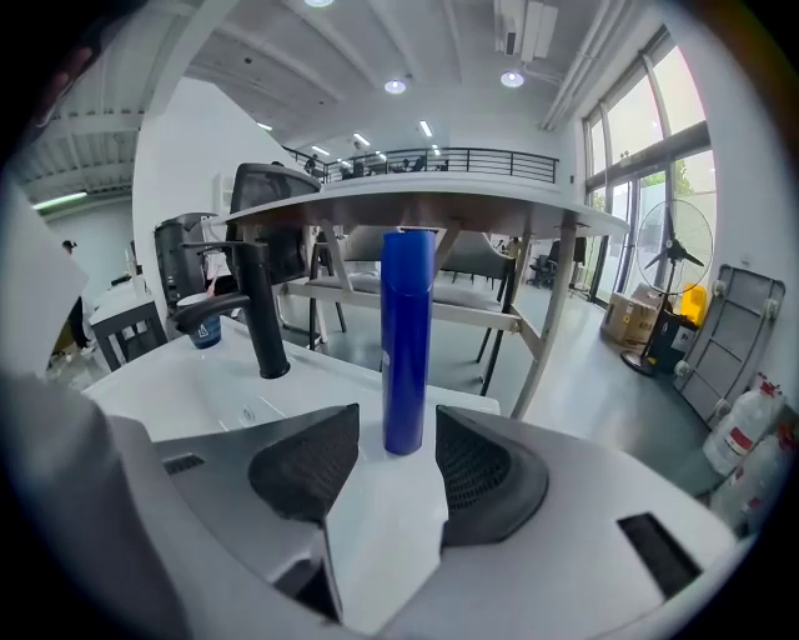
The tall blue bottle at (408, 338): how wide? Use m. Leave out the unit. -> 0.028
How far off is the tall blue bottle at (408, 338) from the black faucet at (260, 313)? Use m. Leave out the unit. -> 0.191
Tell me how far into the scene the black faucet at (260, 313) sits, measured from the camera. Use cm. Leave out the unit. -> 19.2
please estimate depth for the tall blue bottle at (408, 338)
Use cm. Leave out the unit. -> 10.6
